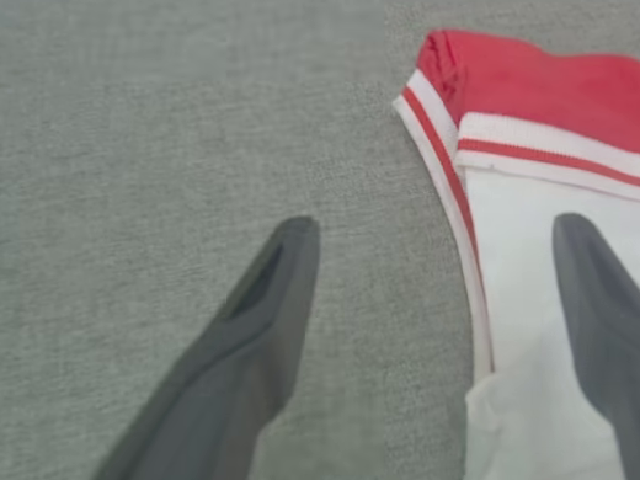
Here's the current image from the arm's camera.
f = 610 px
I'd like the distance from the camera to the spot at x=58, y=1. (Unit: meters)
0.265
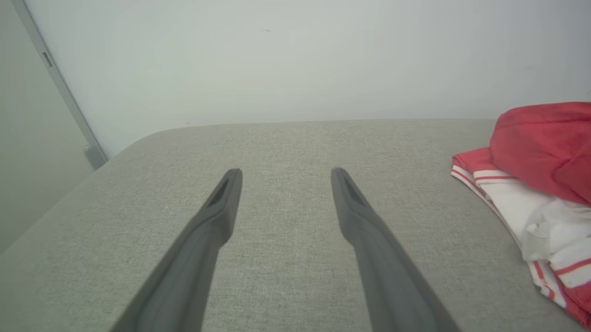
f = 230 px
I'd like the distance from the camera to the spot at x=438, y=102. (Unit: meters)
0.599
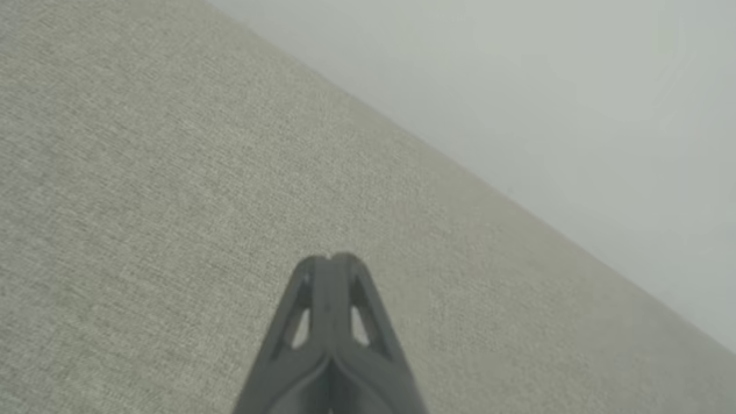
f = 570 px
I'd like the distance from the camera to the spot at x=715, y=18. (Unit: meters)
0.587
